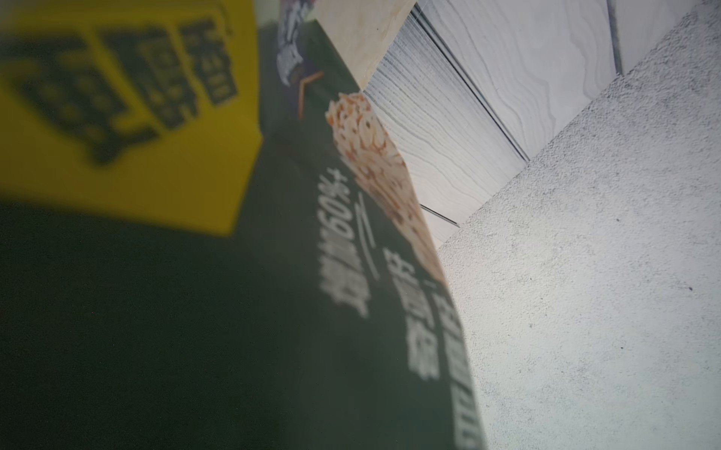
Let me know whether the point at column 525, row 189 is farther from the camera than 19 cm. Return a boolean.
True
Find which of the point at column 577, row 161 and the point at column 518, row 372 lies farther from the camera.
The point at column 518, row 372.
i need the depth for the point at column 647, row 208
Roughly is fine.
33 cm.
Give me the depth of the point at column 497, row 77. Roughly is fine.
34 cm.
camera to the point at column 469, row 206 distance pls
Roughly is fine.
43 cm.
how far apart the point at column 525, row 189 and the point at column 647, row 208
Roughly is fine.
14 cm.
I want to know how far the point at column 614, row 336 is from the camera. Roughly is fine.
37 cm.
